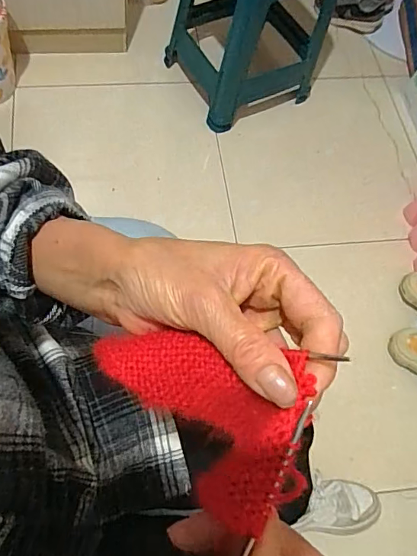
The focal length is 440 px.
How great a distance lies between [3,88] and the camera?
124.3 centimetres

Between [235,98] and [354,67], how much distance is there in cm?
49.6

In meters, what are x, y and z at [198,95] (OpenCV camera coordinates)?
(-0.038, -0.585, 1.395)

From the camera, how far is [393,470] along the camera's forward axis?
1018mm

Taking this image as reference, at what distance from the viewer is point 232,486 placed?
178 millimetres

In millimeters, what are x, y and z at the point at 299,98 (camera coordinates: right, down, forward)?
(278, -567, 1419)

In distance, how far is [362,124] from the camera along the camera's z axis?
1391 mm

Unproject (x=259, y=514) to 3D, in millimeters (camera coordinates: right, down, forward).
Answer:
(18, 88, 172)

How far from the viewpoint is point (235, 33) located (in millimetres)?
1129

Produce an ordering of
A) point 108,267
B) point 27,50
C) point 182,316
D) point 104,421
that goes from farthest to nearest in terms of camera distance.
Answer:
point 27,50, point 104,421, point 108,267, point 182,316

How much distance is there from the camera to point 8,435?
0.246 metres

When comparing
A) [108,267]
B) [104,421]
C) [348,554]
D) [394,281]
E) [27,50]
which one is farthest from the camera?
[27,50]

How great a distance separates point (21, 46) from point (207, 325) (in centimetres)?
150.6

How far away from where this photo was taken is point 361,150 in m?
1.340

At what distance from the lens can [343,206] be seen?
4.247 feet

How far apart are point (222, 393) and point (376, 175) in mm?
1257

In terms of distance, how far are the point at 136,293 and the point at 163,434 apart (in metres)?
0.293

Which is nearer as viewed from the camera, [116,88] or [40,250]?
[40,250]

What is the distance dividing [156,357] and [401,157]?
1353mm

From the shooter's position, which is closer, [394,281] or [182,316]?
[182,316]

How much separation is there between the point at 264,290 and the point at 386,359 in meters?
1.032

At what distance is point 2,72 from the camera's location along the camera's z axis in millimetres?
1205

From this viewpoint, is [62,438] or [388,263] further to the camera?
[388,263]
